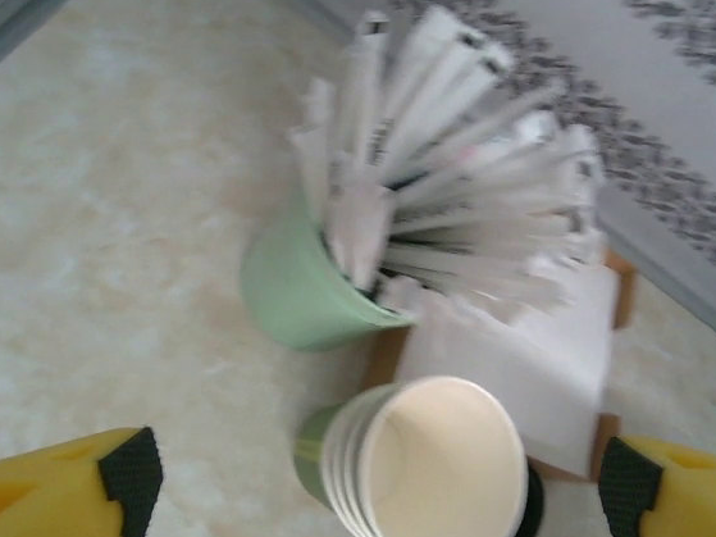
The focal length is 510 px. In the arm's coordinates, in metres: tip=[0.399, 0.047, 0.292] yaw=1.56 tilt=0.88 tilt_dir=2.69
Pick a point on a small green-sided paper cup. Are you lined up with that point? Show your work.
Small green-sided paper cup: at (299, 297)
Spot straight below the gripper: (185, 442)
Offset right in the picture ≈ 0.039 m
Offset up in the picture ≈ 0.076 m
Picture right, in the arm's axes = (cos(yaw), sin(yaw)) = (cos(1.56), sin(1.56)) = (0.011, 1.000)
Picture up, in the arm's axes = (-sin(yaw), cos(yaw)) = (-1.000, 0.011)
Move = offset right × picture right + offset up × picture up = 0.039 × (0.011, 1.000) + 0.076 × (-1.000, 0.011) = (-0.076, 0.040) m
New position = tip + move = (0.399, 0.047) + (-0.076, 0.040) = (0.323, 0.087) m
Length of the move = √((-0.076)² + 0.040²) = 0.086 m
Lined up (within 0.02 m)? 0.086 ≥ 0.02, so no
